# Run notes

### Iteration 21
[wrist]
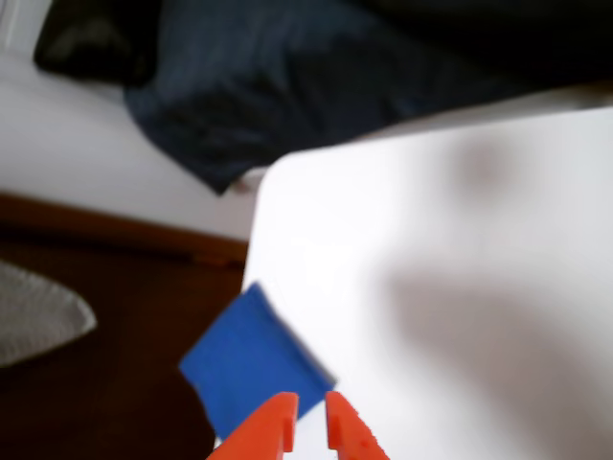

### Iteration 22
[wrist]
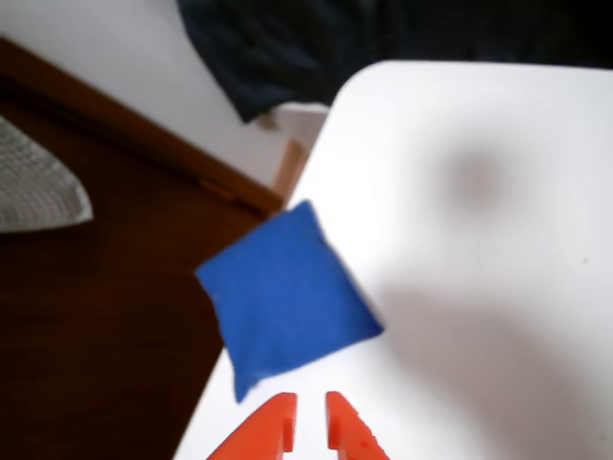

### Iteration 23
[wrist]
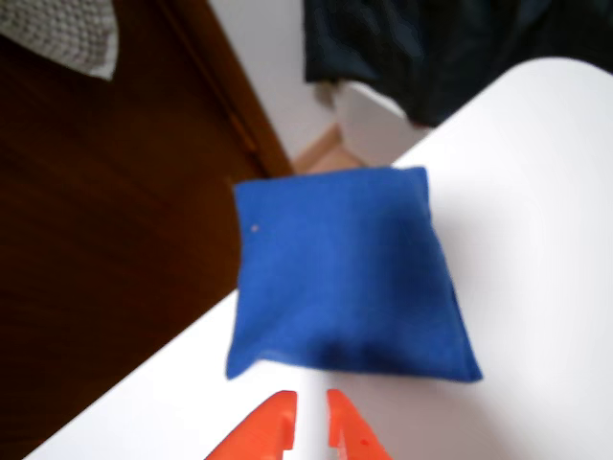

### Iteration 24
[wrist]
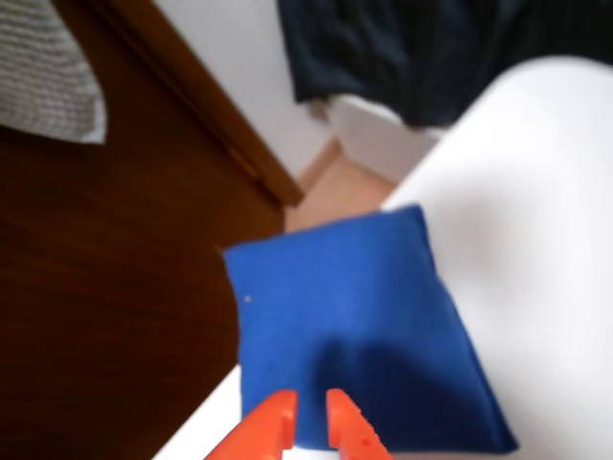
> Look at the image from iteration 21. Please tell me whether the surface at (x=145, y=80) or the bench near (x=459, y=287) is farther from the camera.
The surface at (x=145, y=80).
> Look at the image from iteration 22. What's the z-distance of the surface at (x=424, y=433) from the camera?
6.0 inches.
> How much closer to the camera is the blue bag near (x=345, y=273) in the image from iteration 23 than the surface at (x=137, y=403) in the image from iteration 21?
13.9 inches.
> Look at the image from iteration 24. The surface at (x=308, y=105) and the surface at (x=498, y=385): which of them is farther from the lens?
The surface at (x=308, y=105).
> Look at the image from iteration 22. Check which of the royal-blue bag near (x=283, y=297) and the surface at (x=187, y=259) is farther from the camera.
The surface at (x=187, y=259).
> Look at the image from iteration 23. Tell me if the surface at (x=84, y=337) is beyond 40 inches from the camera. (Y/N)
N.
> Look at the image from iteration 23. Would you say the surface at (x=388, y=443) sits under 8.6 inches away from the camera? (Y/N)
Y.
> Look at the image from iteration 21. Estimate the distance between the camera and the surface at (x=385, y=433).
6.8 inches.
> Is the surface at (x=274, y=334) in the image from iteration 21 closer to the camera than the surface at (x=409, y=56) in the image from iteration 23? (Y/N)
Y.
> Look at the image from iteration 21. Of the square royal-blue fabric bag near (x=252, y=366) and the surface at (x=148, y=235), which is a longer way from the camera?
The surface at (x=148, y=235).
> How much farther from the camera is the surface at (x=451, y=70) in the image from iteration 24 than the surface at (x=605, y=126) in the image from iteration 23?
9.2 inches.
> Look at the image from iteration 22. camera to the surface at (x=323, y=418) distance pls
7.0 inches.
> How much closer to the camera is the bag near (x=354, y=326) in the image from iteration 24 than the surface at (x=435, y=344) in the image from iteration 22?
0.9 inches.
